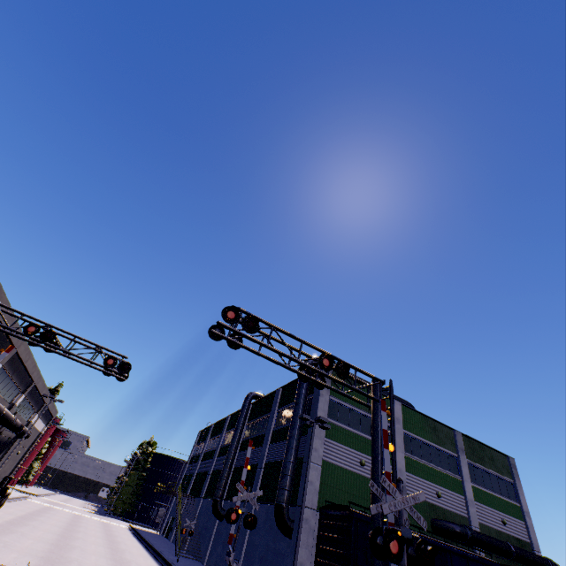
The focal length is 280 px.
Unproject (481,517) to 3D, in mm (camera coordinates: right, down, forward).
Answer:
(17199, 20340, 24516)

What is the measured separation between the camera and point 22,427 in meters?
32.1

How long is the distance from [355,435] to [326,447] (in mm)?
3140

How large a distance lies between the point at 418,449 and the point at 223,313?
25028 mm

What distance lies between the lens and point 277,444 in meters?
25.4

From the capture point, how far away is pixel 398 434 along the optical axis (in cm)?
2461

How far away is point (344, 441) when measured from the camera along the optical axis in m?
22.0

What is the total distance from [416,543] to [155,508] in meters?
70.8

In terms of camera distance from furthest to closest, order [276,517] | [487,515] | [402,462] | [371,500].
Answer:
[487,515]
[402,462]
[276,517]
[371,500]

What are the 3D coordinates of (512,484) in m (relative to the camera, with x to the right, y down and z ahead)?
(23.21, 20.35, 28.62)

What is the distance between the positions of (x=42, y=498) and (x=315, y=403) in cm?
5831

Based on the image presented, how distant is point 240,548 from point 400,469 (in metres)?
14.1

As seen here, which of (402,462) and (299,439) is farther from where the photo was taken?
(402,462)

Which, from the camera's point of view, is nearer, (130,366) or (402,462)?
(130,366)

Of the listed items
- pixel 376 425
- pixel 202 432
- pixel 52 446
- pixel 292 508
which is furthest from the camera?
pixel 52 446

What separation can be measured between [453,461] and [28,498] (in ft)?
185

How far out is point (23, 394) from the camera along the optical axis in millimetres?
30891

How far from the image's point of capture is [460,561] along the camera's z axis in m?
15.9

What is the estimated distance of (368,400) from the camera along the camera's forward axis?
12.5 m

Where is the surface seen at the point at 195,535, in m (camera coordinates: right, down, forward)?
(-9.87, 28.31, 31.73)

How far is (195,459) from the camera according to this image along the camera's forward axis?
47.3 m

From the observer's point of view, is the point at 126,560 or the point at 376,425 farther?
the point at 126,560

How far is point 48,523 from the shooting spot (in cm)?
2538
